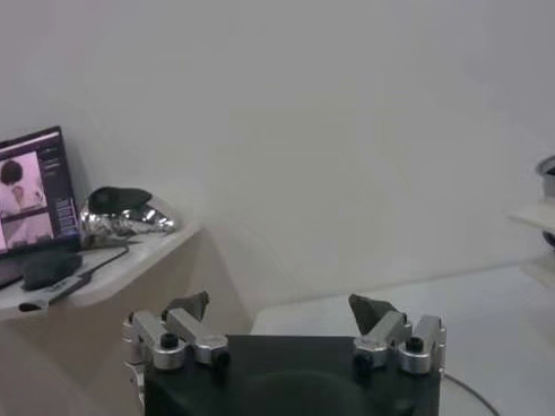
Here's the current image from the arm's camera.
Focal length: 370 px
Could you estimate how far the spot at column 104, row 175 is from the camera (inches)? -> 30.4 in
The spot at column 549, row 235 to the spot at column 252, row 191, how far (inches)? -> 19.1 in
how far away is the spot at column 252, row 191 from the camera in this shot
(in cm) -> 73.4 cm
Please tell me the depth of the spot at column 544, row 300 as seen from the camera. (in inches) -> 21.8 in
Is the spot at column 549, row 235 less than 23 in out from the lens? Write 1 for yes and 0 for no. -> 1
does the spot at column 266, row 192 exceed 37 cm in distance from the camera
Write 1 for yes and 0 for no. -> 1
